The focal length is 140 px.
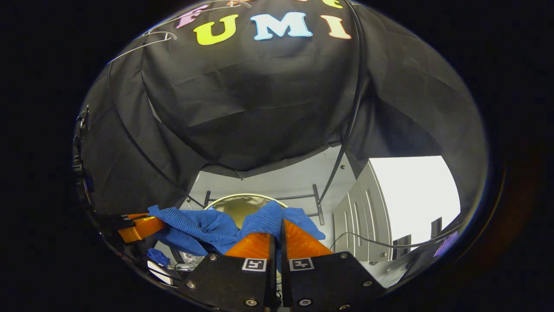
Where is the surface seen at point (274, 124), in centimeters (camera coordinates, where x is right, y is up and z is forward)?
(-2.2, 28.1, 93.8)

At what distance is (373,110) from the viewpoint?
823 millimetres

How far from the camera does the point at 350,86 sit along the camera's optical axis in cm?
79.9

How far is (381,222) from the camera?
26.9 cm

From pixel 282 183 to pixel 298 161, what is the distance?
0.887ft

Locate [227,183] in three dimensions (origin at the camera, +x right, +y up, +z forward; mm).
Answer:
(-417, -220, 1080)

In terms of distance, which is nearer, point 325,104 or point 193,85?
point 193,85

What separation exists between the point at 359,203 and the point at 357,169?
676 mm

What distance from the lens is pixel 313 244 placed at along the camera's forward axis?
90 mm

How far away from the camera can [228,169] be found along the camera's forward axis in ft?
3.795

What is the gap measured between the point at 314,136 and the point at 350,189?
2.212 ft

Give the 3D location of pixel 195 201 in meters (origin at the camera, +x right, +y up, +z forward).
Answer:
(-0.586, -0.338, 0.826)

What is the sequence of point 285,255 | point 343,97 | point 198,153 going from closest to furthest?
1. point 285,255
2. point 343,97
3. point 198,153

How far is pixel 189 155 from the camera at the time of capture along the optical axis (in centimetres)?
105.0

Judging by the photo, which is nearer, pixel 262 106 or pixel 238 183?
pixel 262 106

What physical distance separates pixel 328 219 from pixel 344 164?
21.02 inches

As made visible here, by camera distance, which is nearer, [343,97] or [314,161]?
[343,97]

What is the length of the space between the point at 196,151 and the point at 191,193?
434mm

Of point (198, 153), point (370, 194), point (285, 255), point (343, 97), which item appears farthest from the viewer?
point (198, 153)

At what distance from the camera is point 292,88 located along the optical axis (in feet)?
2.526

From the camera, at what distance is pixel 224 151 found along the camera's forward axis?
3.391ft

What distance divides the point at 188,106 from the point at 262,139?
2.015 ft

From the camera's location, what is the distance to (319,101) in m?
0.868
